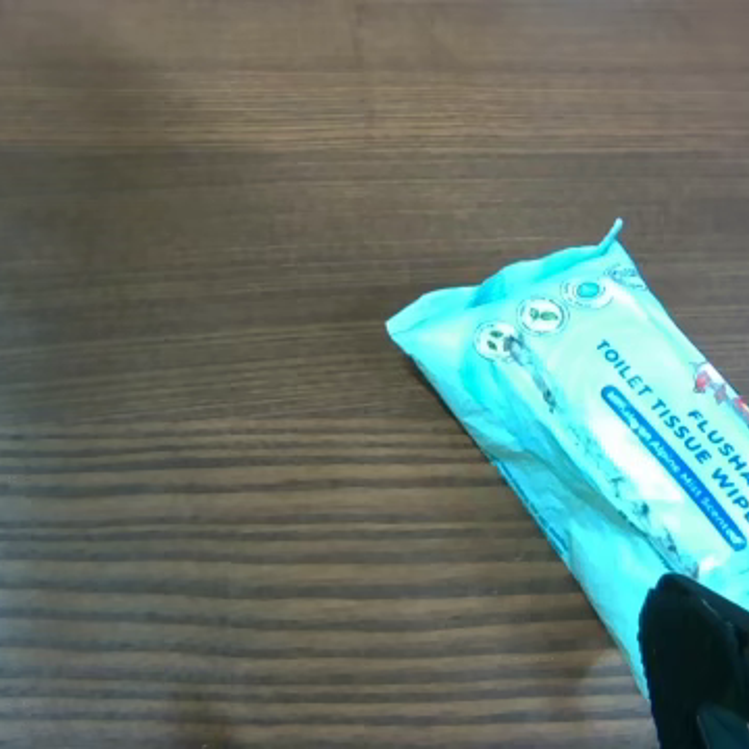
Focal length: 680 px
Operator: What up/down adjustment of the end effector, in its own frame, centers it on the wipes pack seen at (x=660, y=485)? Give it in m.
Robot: Down 0.028 m.
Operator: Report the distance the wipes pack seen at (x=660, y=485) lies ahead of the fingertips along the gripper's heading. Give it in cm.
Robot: About 7.1 cm.
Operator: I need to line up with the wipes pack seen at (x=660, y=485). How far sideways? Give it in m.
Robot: Right 0.093 m.
